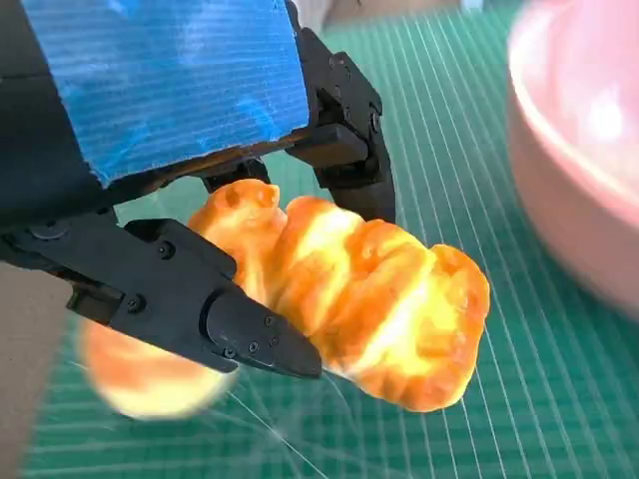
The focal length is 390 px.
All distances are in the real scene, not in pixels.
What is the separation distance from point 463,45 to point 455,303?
30.0 cm

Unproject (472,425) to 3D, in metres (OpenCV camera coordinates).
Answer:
(0.069, 0.082, 0.173)

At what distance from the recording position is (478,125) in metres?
0.281

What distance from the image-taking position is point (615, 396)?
17.3 centimetres

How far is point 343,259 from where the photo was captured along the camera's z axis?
120 millimetres

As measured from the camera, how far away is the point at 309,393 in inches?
7.44

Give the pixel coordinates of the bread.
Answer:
(369, 310)

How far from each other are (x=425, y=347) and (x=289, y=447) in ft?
0.301

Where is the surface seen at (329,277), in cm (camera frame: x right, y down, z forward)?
(0.4, 1.1, 12.1)

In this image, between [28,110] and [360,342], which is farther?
[360,342]

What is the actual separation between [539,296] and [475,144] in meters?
0.118

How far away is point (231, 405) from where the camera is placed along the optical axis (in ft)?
0.622

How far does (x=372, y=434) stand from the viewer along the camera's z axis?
176 mm

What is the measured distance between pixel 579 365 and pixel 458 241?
85 mm

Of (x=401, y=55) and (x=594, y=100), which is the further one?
(x=401, y=55)

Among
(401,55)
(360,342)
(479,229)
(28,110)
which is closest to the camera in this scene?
(28,110)

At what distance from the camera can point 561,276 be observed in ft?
0.684

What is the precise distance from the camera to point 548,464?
0.532ft
